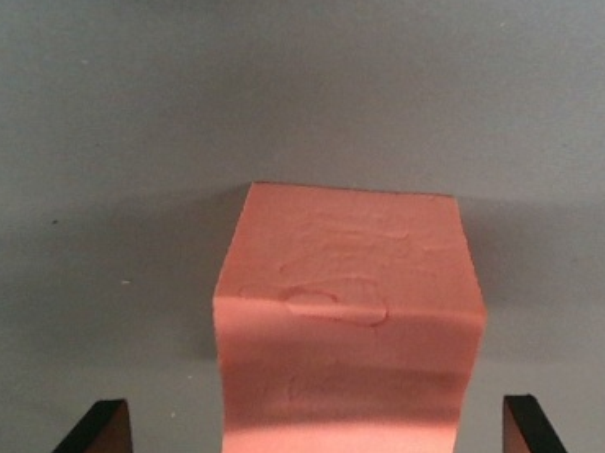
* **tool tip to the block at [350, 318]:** 4 centimetres
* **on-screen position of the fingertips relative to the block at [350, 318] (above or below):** below
